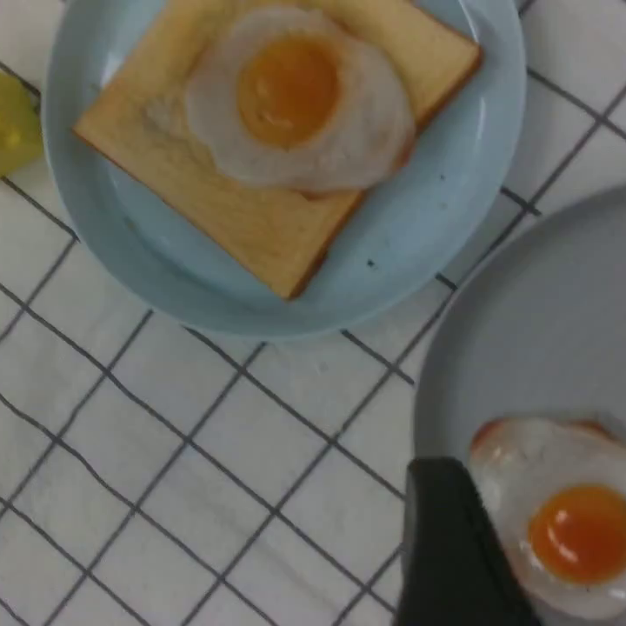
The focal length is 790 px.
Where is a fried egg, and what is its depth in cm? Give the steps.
Location: (298, 114)
Edge pixels: (186, 87), (411, 110)
Size in pixels = sqrt((411 - 186)^2 + (110 - 87)^2) = 226 px
Physical size: about 8.8 cm
Distance from the camera = focal length * physical size / size in pixels = 790 * 8.8 / 226 = 30.8 cm
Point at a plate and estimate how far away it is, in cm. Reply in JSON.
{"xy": [418, 216], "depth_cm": 30.6}
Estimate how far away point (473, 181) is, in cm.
29.6
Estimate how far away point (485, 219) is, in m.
0.300
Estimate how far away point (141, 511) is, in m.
0.345
